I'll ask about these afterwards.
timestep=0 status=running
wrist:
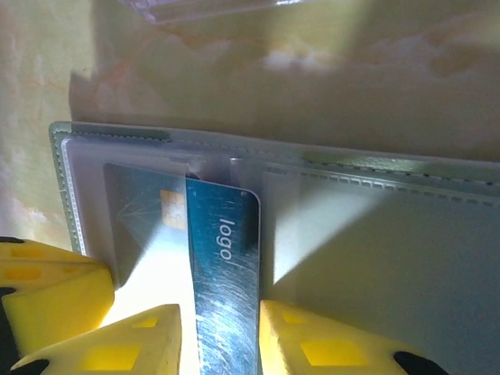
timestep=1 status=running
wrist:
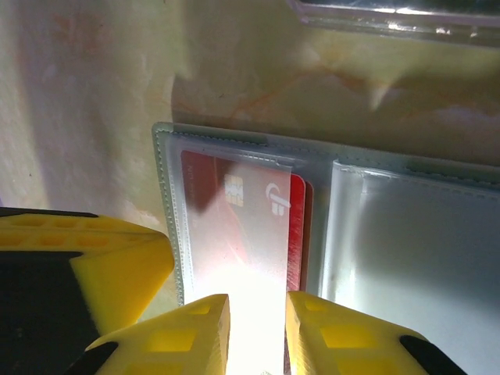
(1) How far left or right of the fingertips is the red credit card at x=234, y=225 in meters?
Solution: 0.008 m to the left
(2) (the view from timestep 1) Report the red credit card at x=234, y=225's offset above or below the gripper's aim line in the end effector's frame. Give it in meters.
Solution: 0.010 m up
